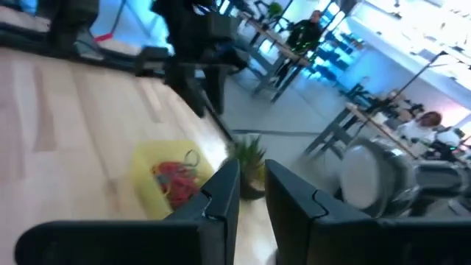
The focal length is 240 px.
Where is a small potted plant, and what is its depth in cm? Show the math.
Location: (244, 149)
Opposite edges: (245, 138), (249, 199)
Size in the image = sqrt((249 - 245)^2 + (199 - 138)^2) = 61 px
Physical size ≈ 13.3 cm
Depth = focal length * physical size / size in the image = 240 * 13.3 / 61 = 52.3 cm
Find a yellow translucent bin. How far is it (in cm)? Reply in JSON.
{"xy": [154, 152], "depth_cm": 43.5}
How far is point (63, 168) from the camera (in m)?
0.360
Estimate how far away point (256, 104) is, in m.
3.615
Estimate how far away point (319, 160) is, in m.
3.277
